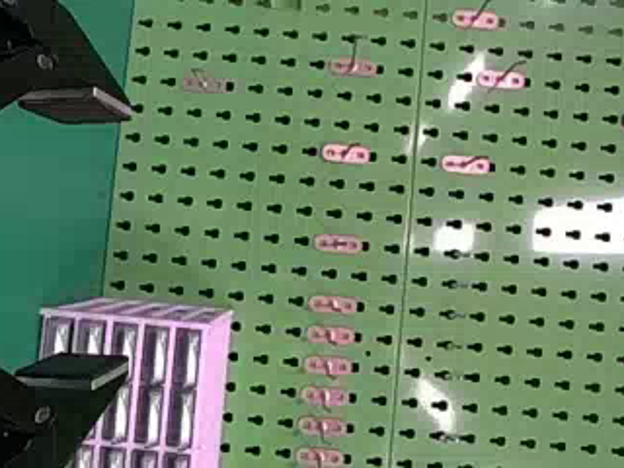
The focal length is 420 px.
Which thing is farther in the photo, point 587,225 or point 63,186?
point 587,225

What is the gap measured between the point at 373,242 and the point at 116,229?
43.2 centimetres

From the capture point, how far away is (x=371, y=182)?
70.6 centimetres

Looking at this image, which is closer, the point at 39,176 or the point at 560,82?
the point at 39,176

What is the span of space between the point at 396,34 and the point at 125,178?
51.9 cm

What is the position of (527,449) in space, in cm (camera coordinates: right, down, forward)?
(35.5, 35.5, 68.2)

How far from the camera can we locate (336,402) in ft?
2.265

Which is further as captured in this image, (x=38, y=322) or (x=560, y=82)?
(x=560, y=82)

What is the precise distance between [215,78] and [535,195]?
1.878 ft

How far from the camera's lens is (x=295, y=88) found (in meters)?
0.711

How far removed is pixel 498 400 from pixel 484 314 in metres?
0.143

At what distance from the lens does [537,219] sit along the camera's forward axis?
69.6 centimetres

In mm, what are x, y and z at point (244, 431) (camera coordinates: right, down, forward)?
(-111, 327, 691)

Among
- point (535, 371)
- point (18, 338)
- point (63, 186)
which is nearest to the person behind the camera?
point (18, 338)

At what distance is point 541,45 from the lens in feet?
2.318

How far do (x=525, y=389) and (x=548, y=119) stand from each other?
1.474ft

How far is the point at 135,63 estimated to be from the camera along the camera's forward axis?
718mm

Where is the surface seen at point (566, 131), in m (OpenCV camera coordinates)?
(0.428, -0.172, 0.700)

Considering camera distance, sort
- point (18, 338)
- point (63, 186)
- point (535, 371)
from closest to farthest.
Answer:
point (18, 338)
point (63, 186)
point (535, 371)

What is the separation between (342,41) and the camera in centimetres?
71.2

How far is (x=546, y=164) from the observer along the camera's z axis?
0.698m

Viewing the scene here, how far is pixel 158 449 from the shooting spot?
0.537 m

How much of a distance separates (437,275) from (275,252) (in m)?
0.271
